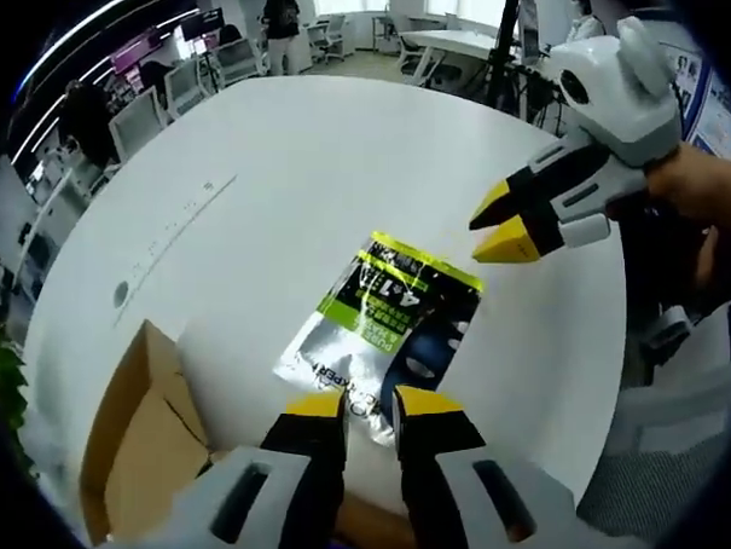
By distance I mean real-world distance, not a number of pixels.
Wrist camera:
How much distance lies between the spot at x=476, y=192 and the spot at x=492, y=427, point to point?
255 mm
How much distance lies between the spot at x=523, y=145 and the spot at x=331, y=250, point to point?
381 mm
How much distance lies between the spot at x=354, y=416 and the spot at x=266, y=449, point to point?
122 mm
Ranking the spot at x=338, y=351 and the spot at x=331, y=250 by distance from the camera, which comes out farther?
the spot at x=331, y=250
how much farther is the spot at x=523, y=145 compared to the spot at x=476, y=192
63 mm
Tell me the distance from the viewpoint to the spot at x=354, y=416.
170 mm
